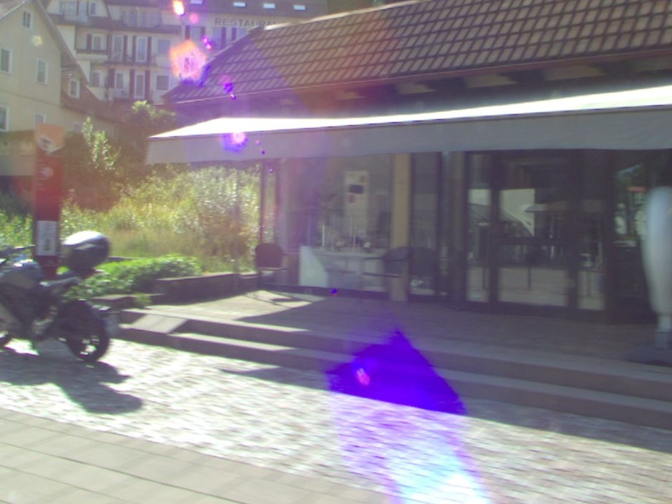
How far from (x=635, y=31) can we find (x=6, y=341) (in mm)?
7863

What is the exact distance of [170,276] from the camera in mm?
10760

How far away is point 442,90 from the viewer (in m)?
9.90

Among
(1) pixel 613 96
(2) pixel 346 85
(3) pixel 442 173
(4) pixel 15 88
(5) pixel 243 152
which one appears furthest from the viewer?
(4) pixel 15 88

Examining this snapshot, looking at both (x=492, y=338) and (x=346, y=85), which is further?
(x=346, y=85)

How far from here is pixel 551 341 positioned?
25.6 feet

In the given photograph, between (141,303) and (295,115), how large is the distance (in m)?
3.29

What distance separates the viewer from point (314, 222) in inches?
530

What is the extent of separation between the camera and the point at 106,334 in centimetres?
707

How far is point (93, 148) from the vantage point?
41109 mm

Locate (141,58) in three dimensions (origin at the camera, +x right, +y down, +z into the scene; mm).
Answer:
(-17860, -17013, 63784)

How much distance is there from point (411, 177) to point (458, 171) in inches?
56.8

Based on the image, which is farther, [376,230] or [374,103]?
[376,230]

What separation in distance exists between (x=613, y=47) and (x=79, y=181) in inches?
1403

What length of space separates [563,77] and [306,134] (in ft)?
12.6

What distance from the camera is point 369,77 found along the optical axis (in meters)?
9.69

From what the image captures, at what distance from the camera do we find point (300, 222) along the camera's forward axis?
1355 cm

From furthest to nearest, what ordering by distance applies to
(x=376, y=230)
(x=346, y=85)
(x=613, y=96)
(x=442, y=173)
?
(x=376, y=230) > (x=442, y=173) > (x=346, y=85) > (x=613, y=96)

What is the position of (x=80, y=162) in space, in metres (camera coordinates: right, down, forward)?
(-15.52, -5.16, 42.27)

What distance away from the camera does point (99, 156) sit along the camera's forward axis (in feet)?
131

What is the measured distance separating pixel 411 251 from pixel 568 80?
3142mm

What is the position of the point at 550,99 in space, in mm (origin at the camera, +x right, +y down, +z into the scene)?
(2426, -1675, 8238)

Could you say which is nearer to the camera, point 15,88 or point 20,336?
point 20,336
